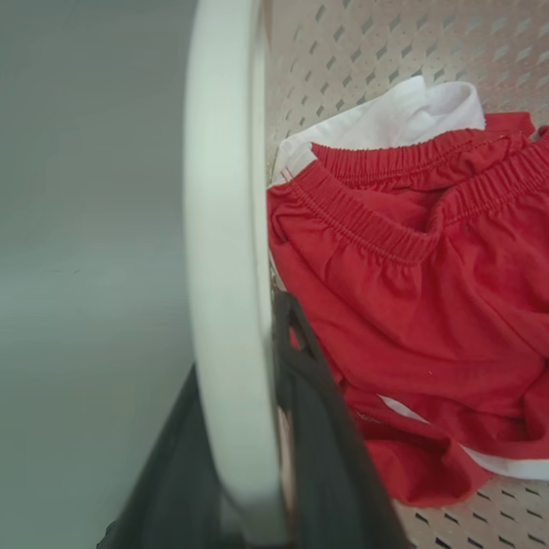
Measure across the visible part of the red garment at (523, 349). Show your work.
True size ≈ 16.3 cm
Opposite edges: (484, 131), (547, 478)
Apparent size = √((547 - 484)² + (478 - 131)²) = 353 px
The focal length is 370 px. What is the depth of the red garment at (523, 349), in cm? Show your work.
Depth = focal length × true size / apparent size = 370 × 16.3 / 353 = 17.1 cm
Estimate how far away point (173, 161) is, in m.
0.225
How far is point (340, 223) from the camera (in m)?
0.160
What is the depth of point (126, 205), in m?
0.219
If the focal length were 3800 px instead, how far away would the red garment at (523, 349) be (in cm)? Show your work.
Depth = focal length × true size / apparent size = 3800 × 16.3 / 353 = 175.5 cm
